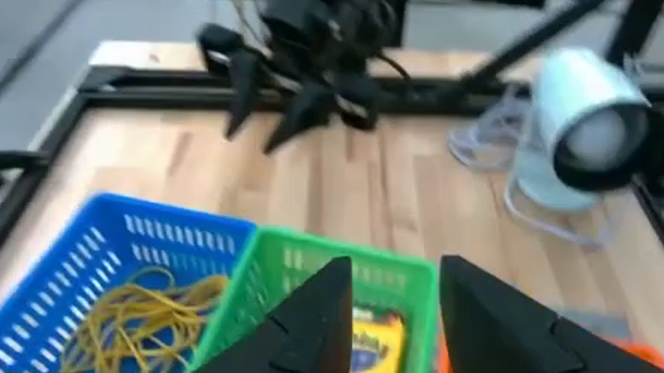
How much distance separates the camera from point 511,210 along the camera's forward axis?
0.55 metres

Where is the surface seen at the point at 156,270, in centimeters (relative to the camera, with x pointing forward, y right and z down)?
(34.3, -12.2, 5.8)

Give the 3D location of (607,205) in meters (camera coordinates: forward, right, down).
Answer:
(0.561, 0.330, 0.023)

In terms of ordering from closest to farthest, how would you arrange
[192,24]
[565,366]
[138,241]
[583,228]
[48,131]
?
[565,366] < [138,241] < [583,228] < [48,131] < [192,24]

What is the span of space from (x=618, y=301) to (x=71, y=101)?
0.71 m

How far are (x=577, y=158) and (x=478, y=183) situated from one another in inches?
5.06

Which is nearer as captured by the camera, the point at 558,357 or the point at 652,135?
the point at 558,357

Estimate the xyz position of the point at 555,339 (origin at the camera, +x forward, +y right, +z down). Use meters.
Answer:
(0.067, 0.032, 0.022)

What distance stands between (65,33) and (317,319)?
2.89 meters

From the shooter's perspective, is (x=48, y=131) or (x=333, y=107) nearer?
(x=333, y=107)

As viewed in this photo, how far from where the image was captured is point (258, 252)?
0.29 m

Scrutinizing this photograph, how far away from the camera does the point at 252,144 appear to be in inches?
25.24

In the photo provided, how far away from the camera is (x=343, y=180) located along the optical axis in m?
0.59

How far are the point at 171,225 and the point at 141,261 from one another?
0.05 meters

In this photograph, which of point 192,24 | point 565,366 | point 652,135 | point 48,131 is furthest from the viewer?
point 192,24

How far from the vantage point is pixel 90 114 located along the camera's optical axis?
0.68 m

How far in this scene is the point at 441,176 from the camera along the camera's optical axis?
60.0 cm

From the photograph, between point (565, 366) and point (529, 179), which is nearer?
point (565, 366)

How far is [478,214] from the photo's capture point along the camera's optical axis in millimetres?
553

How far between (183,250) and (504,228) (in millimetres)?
363

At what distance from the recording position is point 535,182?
57.8 cm

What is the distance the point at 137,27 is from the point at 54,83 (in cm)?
55.3

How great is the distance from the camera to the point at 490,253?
0.52 metres
